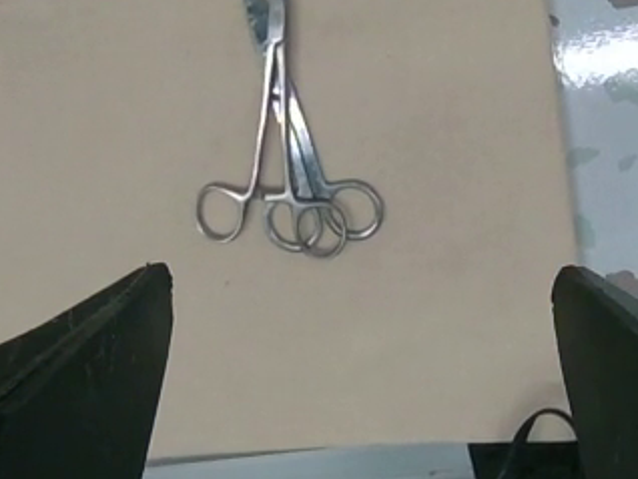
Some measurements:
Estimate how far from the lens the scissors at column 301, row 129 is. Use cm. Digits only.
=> 33.9
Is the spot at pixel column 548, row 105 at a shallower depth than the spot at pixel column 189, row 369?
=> yes
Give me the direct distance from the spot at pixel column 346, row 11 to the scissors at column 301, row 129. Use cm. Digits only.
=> 5.4
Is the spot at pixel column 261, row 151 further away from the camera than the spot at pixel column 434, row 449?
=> no
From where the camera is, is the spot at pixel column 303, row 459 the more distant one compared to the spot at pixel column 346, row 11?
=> yes
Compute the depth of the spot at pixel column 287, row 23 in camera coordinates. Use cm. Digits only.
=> 32.1
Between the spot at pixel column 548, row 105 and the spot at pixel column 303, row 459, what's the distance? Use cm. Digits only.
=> 22.3
